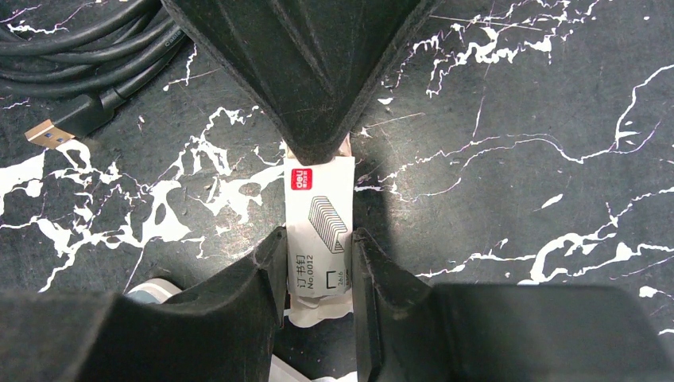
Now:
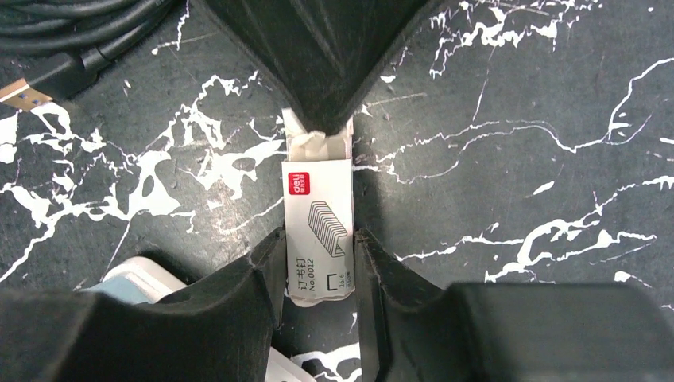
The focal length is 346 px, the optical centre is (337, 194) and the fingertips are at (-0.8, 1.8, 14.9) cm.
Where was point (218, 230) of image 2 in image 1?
[226, 254]
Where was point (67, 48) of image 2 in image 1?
[88, 90]
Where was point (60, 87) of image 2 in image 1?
[81, 126]
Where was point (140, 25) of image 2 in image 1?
[152, 65]
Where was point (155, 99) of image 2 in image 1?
[166, 131]
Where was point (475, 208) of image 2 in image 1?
[482, 224]
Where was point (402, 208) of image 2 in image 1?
[407, 227]
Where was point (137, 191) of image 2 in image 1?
[150, 219]
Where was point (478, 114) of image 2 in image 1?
[478, 130]
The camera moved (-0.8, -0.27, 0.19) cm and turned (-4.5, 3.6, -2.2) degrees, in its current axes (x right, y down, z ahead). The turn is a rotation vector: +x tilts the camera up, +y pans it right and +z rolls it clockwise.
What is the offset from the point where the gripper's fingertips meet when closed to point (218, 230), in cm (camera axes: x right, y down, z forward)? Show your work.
Match in image 1: (226, 254)
Lens distortion: small
Without the rotation = (226, 254) rotated by (4.5, -3.6, 2.2) degrees = (201, 223)
Disparity in x = 201 − 218 = -17 px
Pixels from centre = 201 − 337 = -136 px
Depth = (focal length × move right − pixels from centre × move ahead) ÷ disparity = (346 × (-0.8) − (-136) × 0.19) ÷ (-17) = (-276.8 − (-25.84)) ÷ (-17) = -250.96 ÷ (-17) = 14.8 cm
Right of the camera = (x − centre x) × depth ÷ focal length = (218 − 337) × 14.8 ÷ 346 = -5.1 cm
Down from the camera = (y − centre y) × depth ÷ focal length = (230 − 194) × 14.8 ÷ 346 = 1.5 cm
From the fingertips = (right, down, depth) − fingertips = (-5.1, 1.5, 14.8) − (-0.8, 1.8, 14.9) = (-4.3, -0.3, -0.1) cm
Between the fingers? maybe
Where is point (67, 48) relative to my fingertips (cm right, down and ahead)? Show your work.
Match in image 1: (88, 90)
Lens distortion: small
Without the rotation = (88, 90) rotated by (4.5, -3.6, 2.2) degrees = (50, 43)
Disparity in x = 50 − 67 = -17 px
Pixels from centre = 50 − 337 = -287 px
Depth = (focal length × move right − pixels from centre × move ahead) ÷ disparity = (346 × (-0.8) − (-287) × 0.19) ÷ (-17) = (-276.8 − (-54.53)) ÷ (-17) = -222.27 ÷ (-17) = 13.1 cm
Right of the camera ≈ -10.4 cm
Down from the camera ≈ -5.6 cm
From the fingertips = (right, down, depth) − fingertips = (-10.4, -5.6, 13.1) − (-0.8, 1.8, 14.9) = (-9.6, -7.4, -1.8) cm
Between the fingers? no
